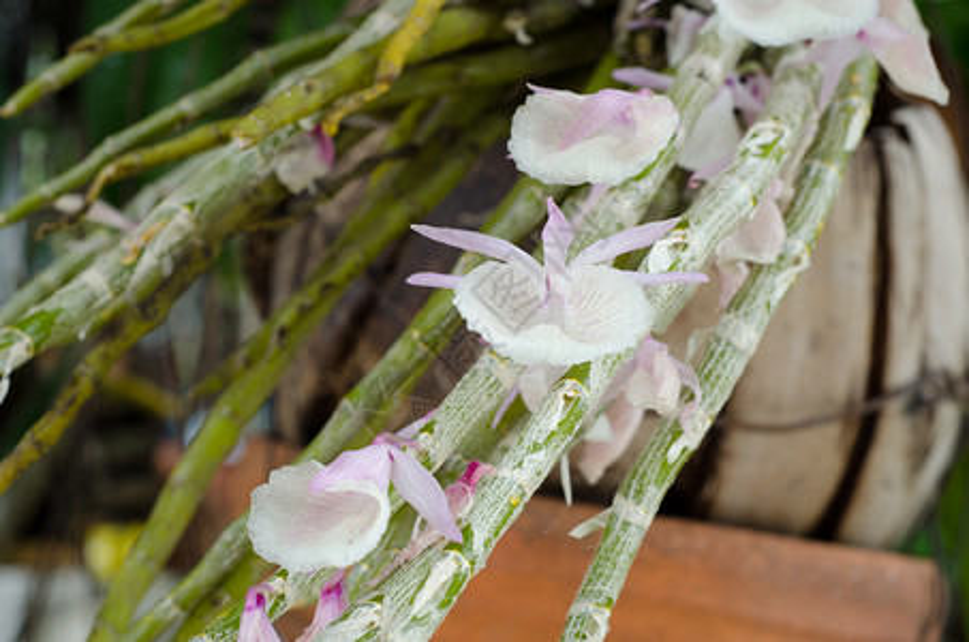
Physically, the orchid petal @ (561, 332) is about 1.4 inches in length.
